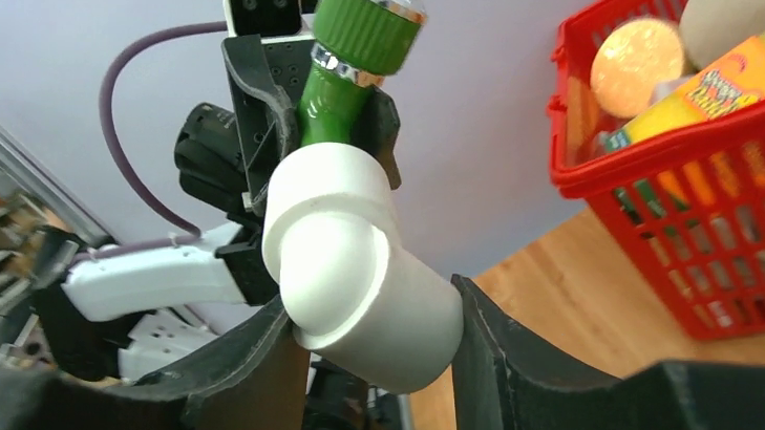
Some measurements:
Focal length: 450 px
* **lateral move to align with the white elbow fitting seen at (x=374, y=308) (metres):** right 0.004
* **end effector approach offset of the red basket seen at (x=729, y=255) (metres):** 0.126
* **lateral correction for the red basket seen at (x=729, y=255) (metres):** right 0.275
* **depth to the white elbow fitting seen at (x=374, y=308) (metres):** 0.106
